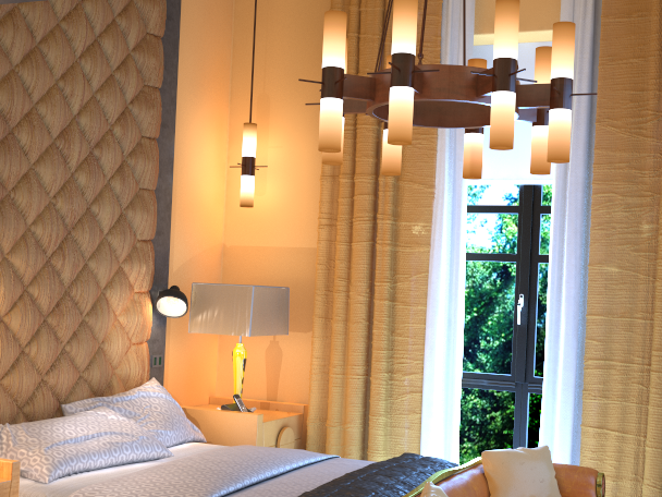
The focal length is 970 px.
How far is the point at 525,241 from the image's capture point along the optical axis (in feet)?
19.3

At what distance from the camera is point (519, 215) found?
5934 millimetres

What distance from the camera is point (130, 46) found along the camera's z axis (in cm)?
541

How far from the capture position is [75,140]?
4962 millimetres

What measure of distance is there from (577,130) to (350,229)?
1.47m

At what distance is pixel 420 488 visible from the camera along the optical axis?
3904mm

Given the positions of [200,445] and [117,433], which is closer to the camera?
[117,433]

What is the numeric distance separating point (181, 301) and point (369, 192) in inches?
51.1

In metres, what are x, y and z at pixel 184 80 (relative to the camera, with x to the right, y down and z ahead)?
(-0.90, -1.03, 6.04)

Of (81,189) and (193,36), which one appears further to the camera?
(193,36)

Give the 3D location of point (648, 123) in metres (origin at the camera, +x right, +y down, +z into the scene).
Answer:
(1.74, -0.68, 5.27)

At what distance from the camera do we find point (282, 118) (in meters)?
6.37

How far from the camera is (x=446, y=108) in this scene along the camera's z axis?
4.21m

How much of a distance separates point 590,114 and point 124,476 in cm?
321

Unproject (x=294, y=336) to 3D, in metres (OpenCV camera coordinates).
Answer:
(-0.23, 0.57, 6.24)

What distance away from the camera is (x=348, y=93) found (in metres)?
3.77

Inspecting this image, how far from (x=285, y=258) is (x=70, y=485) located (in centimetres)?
250

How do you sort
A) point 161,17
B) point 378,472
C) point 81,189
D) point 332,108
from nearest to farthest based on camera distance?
point 332,108, point 378,472, point 81,189, point 161,17

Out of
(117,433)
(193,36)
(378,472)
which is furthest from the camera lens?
(193,36)

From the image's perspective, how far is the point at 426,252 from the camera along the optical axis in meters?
5.74

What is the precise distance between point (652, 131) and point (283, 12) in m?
2.53

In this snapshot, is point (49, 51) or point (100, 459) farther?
point (49, 51)

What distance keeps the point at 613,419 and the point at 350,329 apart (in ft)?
5.33
